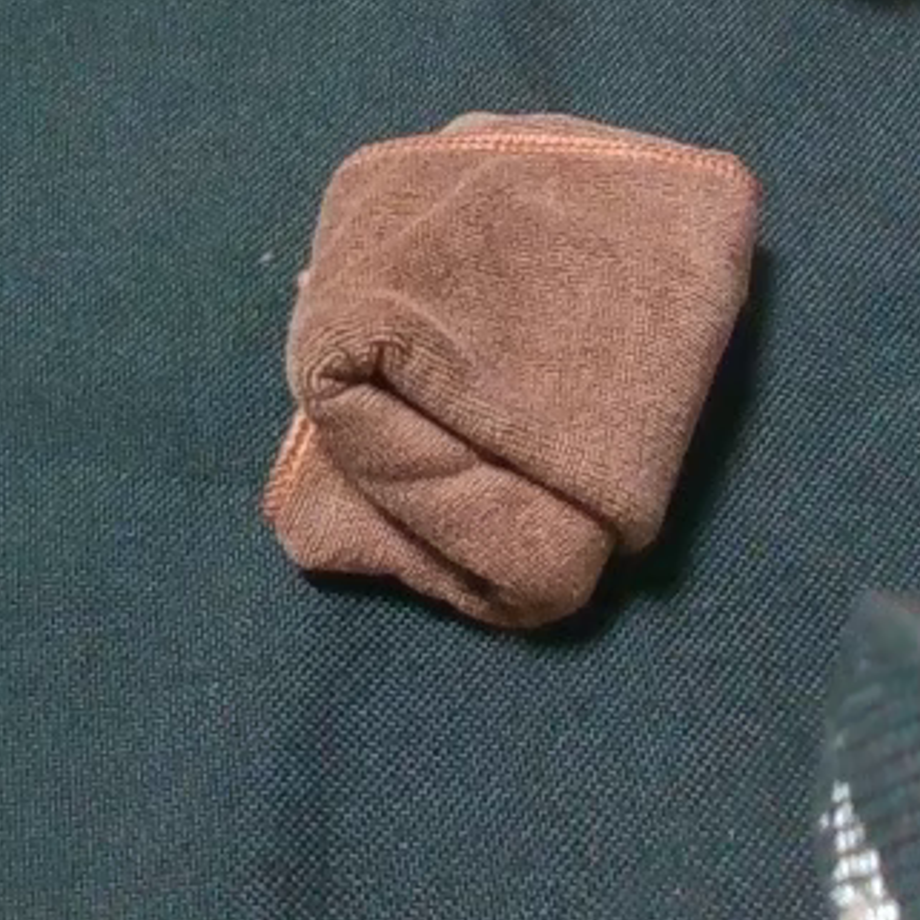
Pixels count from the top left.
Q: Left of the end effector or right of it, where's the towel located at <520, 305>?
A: right
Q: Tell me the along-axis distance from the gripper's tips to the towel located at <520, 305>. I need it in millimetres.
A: approx. 235 mm
